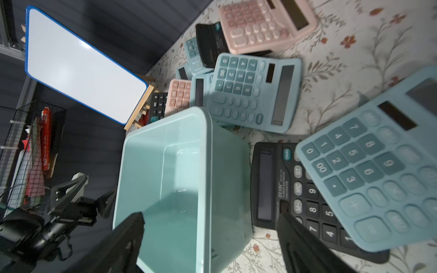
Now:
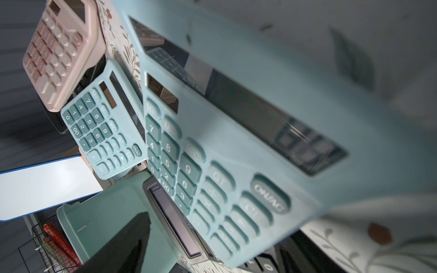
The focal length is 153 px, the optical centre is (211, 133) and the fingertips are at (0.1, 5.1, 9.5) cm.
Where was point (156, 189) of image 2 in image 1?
[265, 154]
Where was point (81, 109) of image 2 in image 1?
[241, 64]
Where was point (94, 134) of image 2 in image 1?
[234, 85]
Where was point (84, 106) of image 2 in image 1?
[245, 65]
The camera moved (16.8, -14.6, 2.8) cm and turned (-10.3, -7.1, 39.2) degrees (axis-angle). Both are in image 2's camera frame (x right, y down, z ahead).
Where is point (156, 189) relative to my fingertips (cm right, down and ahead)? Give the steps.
Same point in image 1: (265, 154)
Lens distortion: small
Corrected for the turn = (265, 154) rotated by (10.3, 7.1, -39.2) degrees = (279, 81)
Shift in x = 279 - 156 = 123 px
Pixels from centre = 279 - 211 = 68 px
Depth = (focal length * move right - pixels from centre * move ahead) / shift = (153 * 16.8 - 68 * 2.8) / 123 = (2570.4 - 190.4) / 123 = 2380 / 123 = 19.3 cm
Right of the camera: about -6.9 cm
Down from the camera: about 6.5 cm
Offset = (right, down, depth) - fingertips = (-6.9, 6.5, 19.3) - (0.1, 5.1, 9.5) = (-7.0, 1.4, 9.8) cm
Between the fingers? no
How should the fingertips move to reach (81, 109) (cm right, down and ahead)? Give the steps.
Same point in image 1: (241, 64)
Lens distortion: small
Corrected for the turn = (241, 64) rotated by (10.3, 7.1, -39.2) degrees = (197, 18)
Shift in x = 197 - 81 = 116 px
Pixels from centre = 197 - 211 = -14 px
Depth = (focal length * move right - pixels from centre * move ahead) / shift = (153 * 16.8 - (-14) * 2.8) / 116 = (2570.4 - (-39.2)) / 116 = 2609.6 / 116 = 22.5 cm
Right of the camera: about -19.1 cm
Down from the camera: about -3.3 cm
Offset = (right, down, depth) - fingertips = (-19.1, -3.3, 22.5) - (0.1, 5.1, 9.5) = (-19.2, -8.4, 13.0) cm
Between the fingers? no
